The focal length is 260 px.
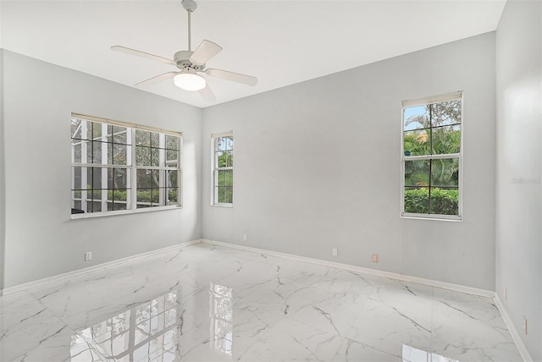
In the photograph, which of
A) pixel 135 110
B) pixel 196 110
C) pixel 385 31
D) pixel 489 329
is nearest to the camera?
pixel 489 329

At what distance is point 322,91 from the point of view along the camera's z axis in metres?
4.09

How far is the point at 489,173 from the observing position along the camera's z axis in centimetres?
290

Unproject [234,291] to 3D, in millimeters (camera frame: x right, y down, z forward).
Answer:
(-438, 1313, 3115)

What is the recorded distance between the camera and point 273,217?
464 cm

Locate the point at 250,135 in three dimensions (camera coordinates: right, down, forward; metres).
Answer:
(-0.39, -0.85, 4.94)

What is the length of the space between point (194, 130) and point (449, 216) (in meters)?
4.68

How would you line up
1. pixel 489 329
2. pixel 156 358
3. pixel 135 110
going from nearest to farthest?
1. pixel 156 358
2. pixel 489 329
3. pixel 135 110

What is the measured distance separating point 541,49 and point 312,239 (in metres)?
3.27

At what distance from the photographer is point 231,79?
8.71ft

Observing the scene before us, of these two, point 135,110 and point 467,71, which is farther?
point 135,110

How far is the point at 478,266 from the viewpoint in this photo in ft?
9.70

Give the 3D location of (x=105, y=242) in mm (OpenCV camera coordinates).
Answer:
(-2553, 947, 4043)

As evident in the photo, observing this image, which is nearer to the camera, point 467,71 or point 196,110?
point 467,71

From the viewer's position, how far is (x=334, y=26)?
2.75 metres

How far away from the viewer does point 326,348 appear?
80.1 inches

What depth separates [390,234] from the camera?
11.4ft

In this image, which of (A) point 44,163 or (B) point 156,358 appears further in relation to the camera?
(A) point 44,163

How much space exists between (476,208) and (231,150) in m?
4.02

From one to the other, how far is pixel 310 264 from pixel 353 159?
1.76 metres

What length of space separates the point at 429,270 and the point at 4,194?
17.0 feet

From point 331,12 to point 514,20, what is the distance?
5.03 ft

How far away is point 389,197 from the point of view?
11.5ft
